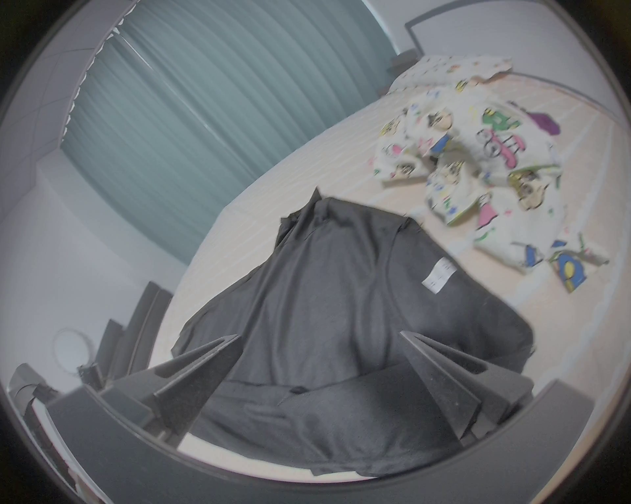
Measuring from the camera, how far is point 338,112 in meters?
1.131

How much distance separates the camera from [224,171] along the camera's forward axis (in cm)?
132.0

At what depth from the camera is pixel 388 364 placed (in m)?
0.120

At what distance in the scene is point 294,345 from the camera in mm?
184

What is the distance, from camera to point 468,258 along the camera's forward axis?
134mm

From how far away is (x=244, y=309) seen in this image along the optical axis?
27.9 centimetres

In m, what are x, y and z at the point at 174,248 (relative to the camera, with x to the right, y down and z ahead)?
(-1.844, -0.048, 1.828)

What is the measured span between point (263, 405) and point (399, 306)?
0.183m

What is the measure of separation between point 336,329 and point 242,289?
0.231m

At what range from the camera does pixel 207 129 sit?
1048mm

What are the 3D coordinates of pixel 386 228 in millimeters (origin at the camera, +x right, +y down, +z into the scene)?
(92, -31, 210)

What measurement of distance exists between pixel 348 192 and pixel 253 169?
1336 millimetres

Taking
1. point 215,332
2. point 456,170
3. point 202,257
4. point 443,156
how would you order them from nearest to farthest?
point 456,170
point 443,156
point 215,332
point 202,257

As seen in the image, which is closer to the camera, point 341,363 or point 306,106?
point 341,363

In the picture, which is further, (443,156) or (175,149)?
(175,149)

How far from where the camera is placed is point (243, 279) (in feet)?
1.130

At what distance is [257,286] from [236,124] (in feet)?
4.684

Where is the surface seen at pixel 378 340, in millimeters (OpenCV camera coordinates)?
(57, 79, 138)

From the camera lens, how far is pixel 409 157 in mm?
213

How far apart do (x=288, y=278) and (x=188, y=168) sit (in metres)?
1.696

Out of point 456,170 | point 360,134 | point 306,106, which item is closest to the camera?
point 456,170

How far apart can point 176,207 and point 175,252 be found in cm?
73.8

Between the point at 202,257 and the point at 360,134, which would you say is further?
the point at 202,257
